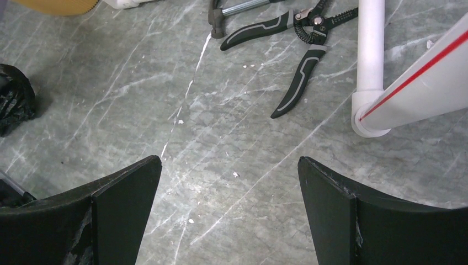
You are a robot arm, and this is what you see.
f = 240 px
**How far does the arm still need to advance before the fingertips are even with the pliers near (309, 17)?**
21.1 cm.

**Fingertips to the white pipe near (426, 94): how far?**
10.3 cm.

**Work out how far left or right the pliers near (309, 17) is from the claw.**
9.1 cm right.

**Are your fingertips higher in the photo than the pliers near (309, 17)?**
No.

